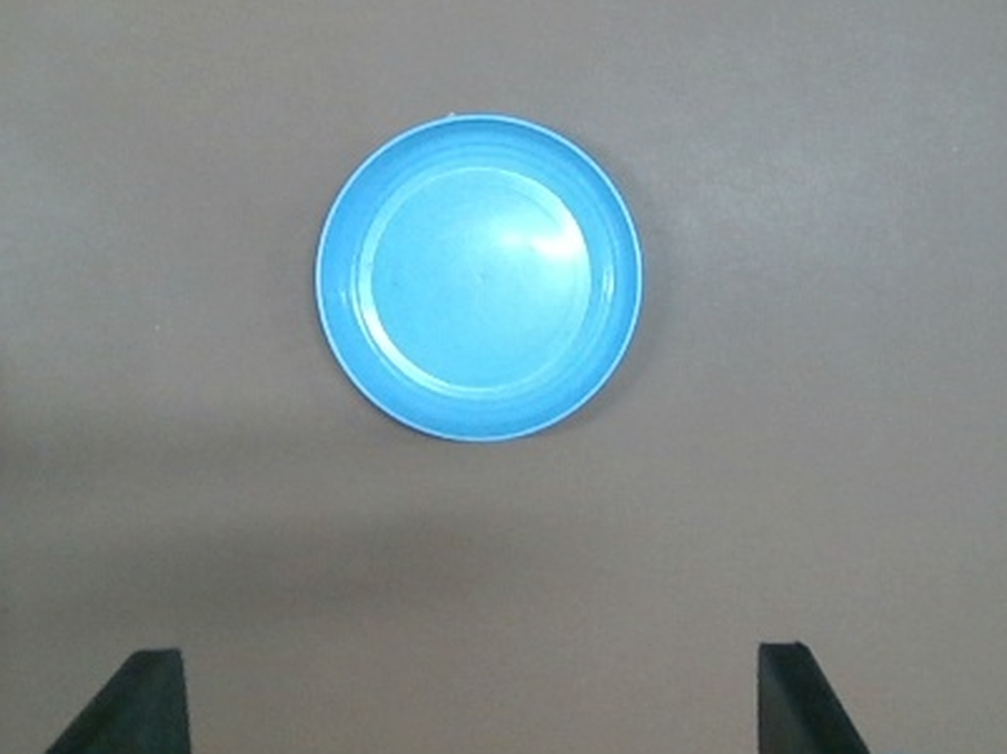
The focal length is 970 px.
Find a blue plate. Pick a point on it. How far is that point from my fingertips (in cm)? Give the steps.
Where the fingertips would meet: at (473, 662), depth ≈ 16.4 cm
Blue plate: at (477, 244), depth ≈ 60.4 cm
Ahead = object depth - fingertip depth = 60.4 - 16.4 = 44.0 cm
Right of the fingertips ≈ -2.7 cm
Down from the fingertips ≈ -10.0 cm
Straight-line distance = √(ahead² + right² + down²) = √(44.0² + (-2.7)² + (-10.0)²) = 45.2 cm
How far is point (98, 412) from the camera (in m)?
0.618
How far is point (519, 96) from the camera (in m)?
0.609
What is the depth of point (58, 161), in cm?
61.5
